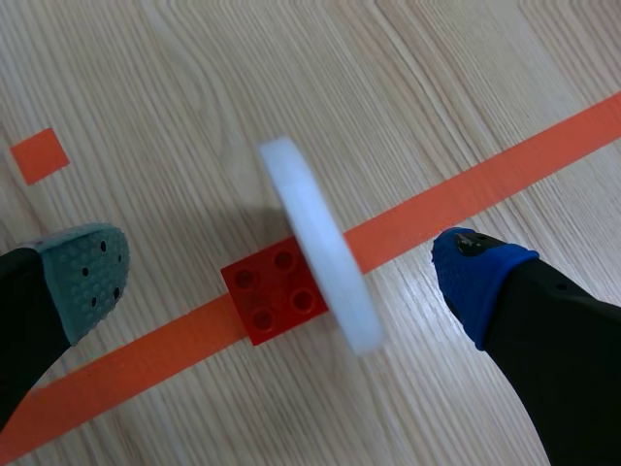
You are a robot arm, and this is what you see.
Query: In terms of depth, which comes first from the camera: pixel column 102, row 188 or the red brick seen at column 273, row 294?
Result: the red brick seen at column 273, row 294
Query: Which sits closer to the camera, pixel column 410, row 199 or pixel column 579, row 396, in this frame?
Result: pixel column 579, row 396
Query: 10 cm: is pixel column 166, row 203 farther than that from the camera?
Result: yes
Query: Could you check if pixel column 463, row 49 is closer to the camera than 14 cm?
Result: no
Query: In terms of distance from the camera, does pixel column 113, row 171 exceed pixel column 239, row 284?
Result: yes
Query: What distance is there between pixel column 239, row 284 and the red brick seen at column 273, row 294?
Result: 1.3 cm
